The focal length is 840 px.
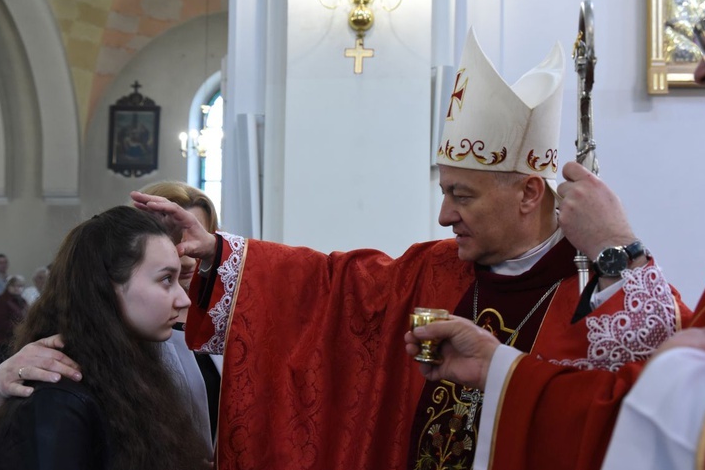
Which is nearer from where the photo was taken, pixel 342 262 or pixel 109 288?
pixel 109 288

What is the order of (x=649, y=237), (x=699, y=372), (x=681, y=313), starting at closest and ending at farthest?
(x=699, y=372), (x=681, y=313), (x=649, y=237)

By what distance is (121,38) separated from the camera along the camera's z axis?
12794mm

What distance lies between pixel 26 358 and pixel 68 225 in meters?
11.0

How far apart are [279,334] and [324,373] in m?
0.19

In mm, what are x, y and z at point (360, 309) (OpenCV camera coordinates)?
(27, 249, 2819)

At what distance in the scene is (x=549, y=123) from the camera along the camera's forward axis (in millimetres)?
2756

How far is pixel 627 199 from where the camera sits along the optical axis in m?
4.72

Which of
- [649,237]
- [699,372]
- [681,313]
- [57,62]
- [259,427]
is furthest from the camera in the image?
[57,62]

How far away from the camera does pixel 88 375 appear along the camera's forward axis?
203 cm

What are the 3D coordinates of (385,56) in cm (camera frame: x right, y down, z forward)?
(19, -103, 486)

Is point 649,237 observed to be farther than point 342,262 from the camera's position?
Yes

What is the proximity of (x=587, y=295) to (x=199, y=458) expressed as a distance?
1141 millimetres

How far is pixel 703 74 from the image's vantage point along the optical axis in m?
1.53

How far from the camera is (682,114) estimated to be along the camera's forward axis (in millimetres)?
4727

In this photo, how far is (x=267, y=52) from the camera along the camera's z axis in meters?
5.03

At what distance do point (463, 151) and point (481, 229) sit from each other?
0.28 metres

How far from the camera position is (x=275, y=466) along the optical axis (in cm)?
262

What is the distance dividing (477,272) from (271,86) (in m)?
2.62

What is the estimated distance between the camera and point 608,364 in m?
1.95

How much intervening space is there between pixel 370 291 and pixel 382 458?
0.54 m

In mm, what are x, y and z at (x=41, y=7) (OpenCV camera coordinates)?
(-4309, -3152, 11695)

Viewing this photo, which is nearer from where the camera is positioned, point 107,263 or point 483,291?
point 107,263
